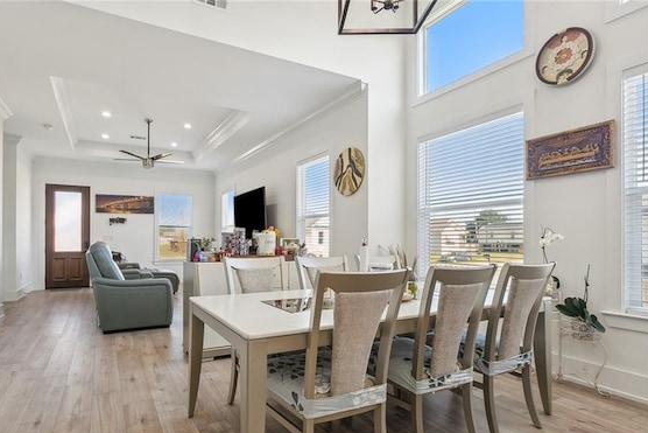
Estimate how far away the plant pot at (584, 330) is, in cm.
271.8
